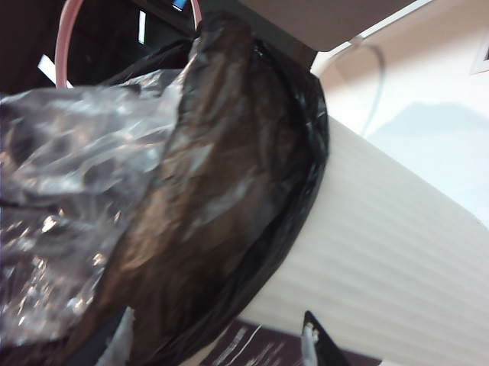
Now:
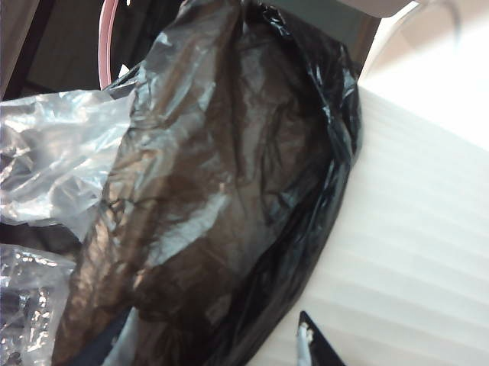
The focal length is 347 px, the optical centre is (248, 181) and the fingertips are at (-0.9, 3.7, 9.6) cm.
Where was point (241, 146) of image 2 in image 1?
[258, 144]
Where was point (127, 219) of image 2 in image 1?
[182, 191]
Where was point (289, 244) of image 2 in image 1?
[282, 221]
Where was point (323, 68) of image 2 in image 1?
[305, 94]
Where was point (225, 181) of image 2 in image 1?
[251, 167]
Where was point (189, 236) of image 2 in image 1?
[227, 205]
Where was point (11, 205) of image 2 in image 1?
[37, 179]
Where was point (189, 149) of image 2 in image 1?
[227, 142]
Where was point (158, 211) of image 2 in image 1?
[203, 187]
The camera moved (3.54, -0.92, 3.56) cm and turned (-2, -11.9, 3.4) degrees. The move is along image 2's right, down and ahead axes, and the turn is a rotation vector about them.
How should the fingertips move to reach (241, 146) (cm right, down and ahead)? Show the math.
In image 1: (258, 144)
Lens distortion: small
Corrected for the turn = (258, 144) rotated by (2, 11.9, -3.4) degrees = (329, 128)
Shift in x = 329 - 241 = 88 px
Pixels from centre = 329 - 248 = 81 px
Depth = (focal length * move right - pixels from centre * move ahead) / shift = (347 * 3.54 - 81 * 3.56) / 88 = (1228.38 - 288.36) / 88 = 940.02 / 88 = 10.7 cm
Right of the camera = (x - centre x) * depth / focal length = (241 - 248) * 10.7 / 347 = -0.2 cm
Down from the camera = (y - centre y) * depth / focal length = (146 - 181) * 10.7 / 347 = -1.1 cm
Offset = (right, down, depth) - fingertips = (-0.2, -1.1, 10.7) - (-0.9, 3.7, 9.6) = (0.7, -4.8, 1.1) cm
Is that point where the fingertips would close? no
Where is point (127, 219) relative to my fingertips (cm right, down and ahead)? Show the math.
In image 1: (182, 191)
Lens distortion: small
Corrected for the turn = (182, 191) rotated by (2, 11.9, -3.4) degrees = (255, 180)
Shift in x = 255 - 127 = 128 px
Pixels from centre = 255 - 248 = 7 px
Depth = (focal length * move right - pixels from centre * move ahead) / shift = (347 * 3.54 - 7 * 3.56) / 128 = (1228.38 - 24.92) / 128 = 1203.46 / 128 = 9.4 cm
Right of the camera = (x - centre x) * depth / focal length = (127 - 248) * 9.4 / 347 = -3.3 cm
Down from the camera = (y - centre y) * depth / focal length = (219 - 181) * 9.4 / 347 = 1.0 cm
Offset = (right, down, depth) - fingertips = (-3.3, 1.0, 9.4) - (-0.9, 3.7, 9.6) = (-2.4, -2.7, -0.2) cm
Is that point where the fingertips would close? no
